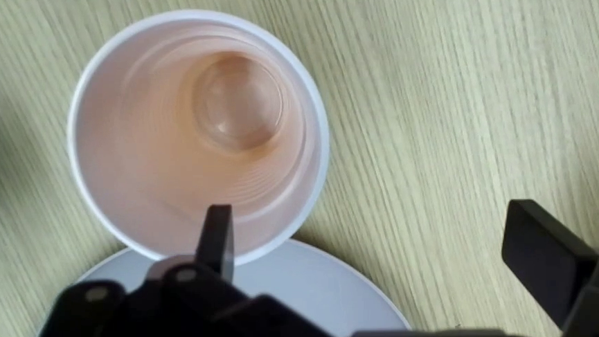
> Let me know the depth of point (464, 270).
Close to 313 mm.
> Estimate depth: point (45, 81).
The camera is 288 mm from point (45, 81).
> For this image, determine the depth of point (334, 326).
Somewhere near 314 mm.
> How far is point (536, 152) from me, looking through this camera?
Looks like 296 mm.
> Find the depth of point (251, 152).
That's 290 mm.
